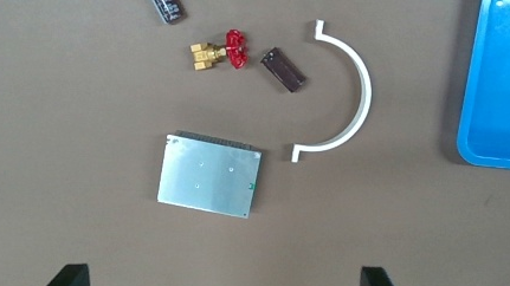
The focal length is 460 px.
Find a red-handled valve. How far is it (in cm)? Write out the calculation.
Location: (234, 39)
Edge pixels: (232, 29), (239, 68)
Span in the image = sqrt((239 - 232)^2 + (68 - 29)^2) = 40 px
True span: about 5.1 cm
Distance = focal length * true span / span in the image = 460 * 5.1 / 40 = 58.6 cm
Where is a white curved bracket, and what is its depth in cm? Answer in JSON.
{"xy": [366, 90], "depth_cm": 62.4}
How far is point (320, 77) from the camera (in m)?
0.645
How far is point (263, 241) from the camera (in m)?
0.691
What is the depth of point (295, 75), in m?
0.624
